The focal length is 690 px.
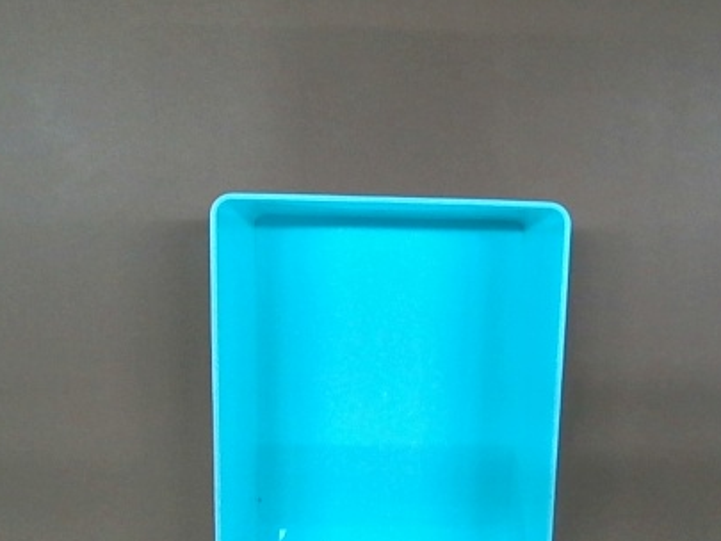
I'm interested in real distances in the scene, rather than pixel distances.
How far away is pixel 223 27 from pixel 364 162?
0.15 meters

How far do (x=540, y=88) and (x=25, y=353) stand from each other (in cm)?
46.8

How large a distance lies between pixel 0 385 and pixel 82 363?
0.231ft

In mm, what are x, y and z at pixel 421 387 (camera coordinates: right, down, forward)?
(50, 96, 559)

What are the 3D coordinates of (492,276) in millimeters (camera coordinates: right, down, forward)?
(107, 5, 554)

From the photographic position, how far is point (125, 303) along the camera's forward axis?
57.1 cm

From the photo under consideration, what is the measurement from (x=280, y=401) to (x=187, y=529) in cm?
13.8

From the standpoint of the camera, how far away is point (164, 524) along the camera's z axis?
0.58m

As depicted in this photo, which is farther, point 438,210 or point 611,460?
point 611,460

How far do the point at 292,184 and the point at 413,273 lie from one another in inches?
4.71

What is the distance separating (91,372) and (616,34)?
0.50 meters

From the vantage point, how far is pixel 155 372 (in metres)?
0.57

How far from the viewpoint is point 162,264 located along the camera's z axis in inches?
22.39

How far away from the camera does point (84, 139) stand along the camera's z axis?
56.8 cm

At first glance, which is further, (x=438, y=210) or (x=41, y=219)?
(x=41, y=219)

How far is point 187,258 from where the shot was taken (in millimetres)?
568

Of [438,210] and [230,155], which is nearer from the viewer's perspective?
[438,210]

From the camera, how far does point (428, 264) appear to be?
1.825ft

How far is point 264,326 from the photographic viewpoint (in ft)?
1.84

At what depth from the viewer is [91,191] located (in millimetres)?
570

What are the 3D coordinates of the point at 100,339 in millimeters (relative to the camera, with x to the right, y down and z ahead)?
(-211, 57, 573)
